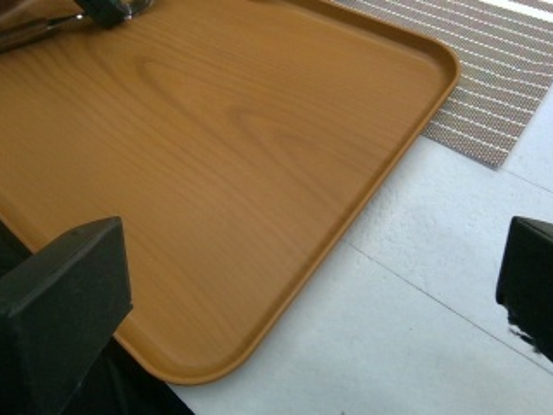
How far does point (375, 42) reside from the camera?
273 millimetres

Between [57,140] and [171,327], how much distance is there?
0.159m

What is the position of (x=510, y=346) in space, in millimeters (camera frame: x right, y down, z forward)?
(106, 63, 168)

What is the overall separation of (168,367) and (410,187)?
0.516 ft

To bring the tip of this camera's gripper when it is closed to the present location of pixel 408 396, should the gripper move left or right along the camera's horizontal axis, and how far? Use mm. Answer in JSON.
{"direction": "right", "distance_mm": 48}

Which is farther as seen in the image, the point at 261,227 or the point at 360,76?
the point at 360,76

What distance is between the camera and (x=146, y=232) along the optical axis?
0.690ft

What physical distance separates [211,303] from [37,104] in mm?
208

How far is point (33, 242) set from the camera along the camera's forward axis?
210 mm

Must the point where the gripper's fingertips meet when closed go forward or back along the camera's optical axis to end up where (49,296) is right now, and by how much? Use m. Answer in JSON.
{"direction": "back", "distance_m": 0.051}

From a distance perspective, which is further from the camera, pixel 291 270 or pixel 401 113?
pixel 401 113

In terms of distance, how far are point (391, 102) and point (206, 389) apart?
0.651 feet

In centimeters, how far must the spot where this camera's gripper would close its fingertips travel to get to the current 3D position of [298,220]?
9.3

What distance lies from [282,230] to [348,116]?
0.091m

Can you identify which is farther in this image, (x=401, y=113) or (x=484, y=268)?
(x=401, y=113)

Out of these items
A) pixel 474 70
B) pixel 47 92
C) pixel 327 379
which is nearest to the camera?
pixel 327 379

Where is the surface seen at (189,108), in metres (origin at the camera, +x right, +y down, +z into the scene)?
(-0.060, -0.068, 0.257)

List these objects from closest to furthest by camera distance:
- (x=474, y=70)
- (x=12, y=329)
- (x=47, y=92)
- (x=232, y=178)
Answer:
(x=12, y=329)
(x=232, y=178)
(x=474, y=70)
(x=47, y=92)

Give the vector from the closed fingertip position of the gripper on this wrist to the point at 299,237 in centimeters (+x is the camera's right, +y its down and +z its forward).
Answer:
(0.3, 1.0, 8.8)

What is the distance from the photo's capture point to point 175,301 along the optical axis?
18.8 cm

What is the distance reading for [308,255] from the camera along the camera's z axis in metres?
0.195

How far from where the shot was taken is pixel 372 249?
0.197 m

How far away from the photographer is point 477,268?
0.187 metres

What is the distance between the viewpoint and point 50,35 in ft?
1.036

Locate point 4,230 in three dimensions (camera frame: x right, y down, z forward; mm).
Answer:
(-157, 14, 216)

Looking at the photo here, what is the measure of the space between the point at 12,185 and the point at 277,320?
19.0 cm

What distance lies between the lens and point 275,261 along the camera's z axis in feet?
0.638
